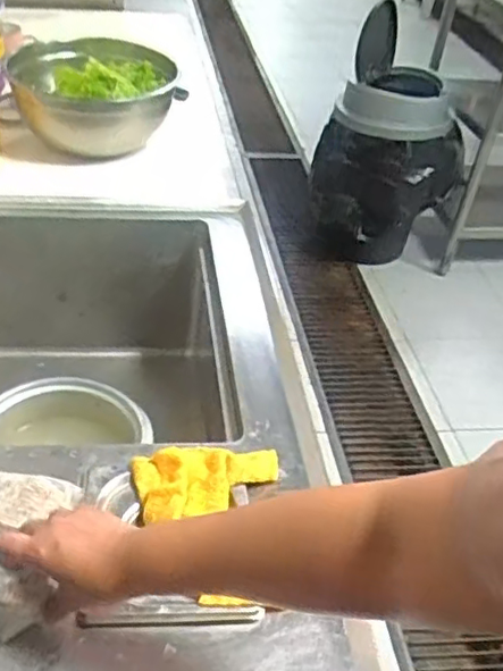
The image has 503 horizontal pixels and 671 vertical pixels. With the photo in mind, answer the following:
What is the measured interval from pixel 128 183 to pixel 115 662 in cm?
111.6

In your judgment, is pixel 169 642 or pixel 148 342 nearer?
pixel 169 642

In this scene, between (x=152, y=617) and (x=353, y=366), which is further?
(x=353, y=366)

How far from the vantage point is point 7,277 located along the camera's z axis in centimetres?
117.1

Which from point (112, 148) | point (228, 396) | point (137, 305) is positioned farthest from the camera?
point (112, 148)

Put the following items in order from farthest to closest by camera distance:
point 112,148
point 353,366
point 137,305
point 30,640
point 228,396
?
point 353,366
point 112,148
point 137,305
point 228,396
point 30,640

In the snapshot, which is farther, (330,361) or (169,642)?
(330,361)

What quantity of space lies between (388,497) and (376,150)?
2.35m

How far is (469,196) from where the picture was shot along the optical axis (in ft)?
9.16

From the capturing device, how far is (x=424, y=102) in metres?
2.48

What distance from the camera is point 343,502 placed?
1.308 ft

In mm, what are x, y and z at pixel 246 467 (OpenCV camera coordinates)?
(-5, 136, 711)

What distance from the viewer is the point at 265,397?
0.83 meters

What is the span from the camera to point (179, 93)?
164.4cm

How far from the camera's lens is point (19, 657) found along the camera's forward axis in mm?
537

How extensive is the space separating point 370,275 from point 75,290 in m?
1.90

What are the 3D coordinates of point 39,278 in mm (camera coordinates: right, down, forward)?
(-364, -96, 1183)

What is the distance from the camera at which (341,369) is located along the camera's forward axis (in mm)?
2190

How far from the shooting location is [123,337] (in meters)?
1.29

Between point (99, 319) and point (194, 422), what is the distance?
0.31m

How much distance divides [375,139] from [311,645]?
217.0cm

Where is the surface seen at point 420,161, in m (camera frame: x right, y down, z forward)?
(0.587, -0.604, 2.608)

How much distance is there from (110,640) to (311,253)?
2.17 meters
